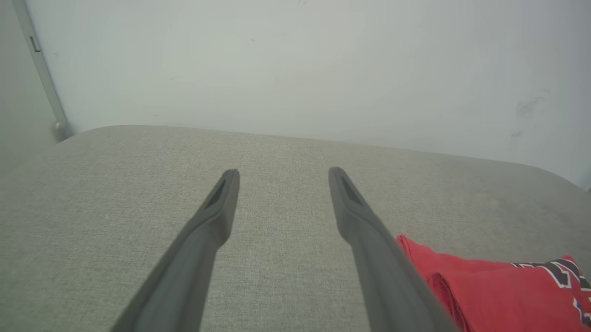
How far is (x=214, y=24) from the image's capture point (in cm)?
53.2

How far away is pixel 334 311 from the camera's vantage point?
184mm

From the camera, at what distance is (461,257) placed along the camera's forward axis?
24.3 cm

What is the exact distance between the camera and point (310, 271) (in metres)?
0.209

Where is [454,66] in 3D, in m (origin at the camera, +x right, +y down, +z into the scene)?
(0.430, -0.250, 0.595)

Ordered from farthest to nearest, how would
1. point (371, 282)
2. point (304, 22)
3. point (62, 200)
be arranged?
point (304, 22) > point (62, 200) > point (371, 282)

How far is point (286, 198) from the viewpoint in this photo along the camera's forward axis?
0.289 m

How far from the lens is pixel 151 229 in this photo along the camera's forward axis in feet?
0.736

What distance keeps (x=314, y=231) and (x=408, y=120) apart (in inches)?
22.22

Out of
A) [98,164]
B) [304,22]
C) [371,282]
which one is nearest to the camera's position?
[371,282]

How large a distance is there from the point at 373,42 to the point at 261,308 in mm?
604

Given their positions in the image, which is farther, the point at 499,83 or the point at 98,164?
the point at 499,83

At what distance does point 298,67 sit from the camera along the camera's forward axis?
1.922ft

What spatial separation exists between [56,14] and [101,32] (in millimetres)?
112

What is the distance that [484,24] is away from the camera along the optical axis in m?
0.543

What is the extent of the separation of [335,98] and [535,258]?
506 millimetres

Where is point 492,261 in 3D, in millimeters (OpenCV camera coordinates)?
(219, 114, 240)

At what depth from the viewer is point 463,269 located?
0.217m

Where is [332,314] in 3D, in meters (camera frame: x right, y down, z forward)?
(0.031, 0.127, 0.182)

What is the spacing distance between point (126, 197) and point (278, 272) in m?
0.196

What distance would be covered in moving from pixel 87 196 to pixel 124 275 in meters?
0.129

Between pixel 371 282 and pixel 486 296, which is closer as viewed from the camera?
pixel 371 282

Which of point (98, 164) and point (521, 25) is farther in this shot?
point (521, 25)
